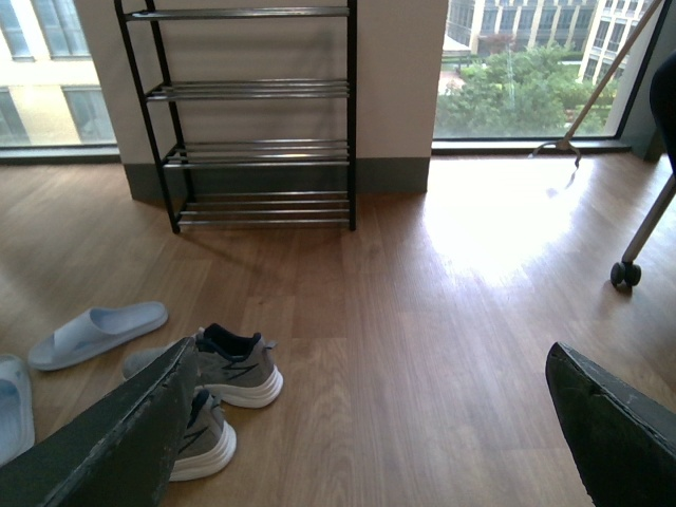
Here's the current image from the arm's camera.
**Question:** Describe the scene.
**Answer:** A room with a wood-look floor has an empty black-framed rack standing against a wall between large windows. A pair of grey sneakers and a pair of light slippers lie on the floor to the left, and a wheeled leg is visible on the right. Buildings and green trees can be seen outside, and dark gripper fingers show at the lower edges.

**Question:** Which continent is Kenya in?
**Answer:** Kenya is in Africa.

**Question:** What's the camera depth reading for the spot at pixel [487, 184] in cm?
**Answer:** 145.3

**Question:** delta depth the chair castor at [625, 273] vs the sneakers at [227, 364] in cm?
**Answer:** 29.5

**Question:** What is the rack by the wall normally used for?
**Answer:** Holding shoes or other items

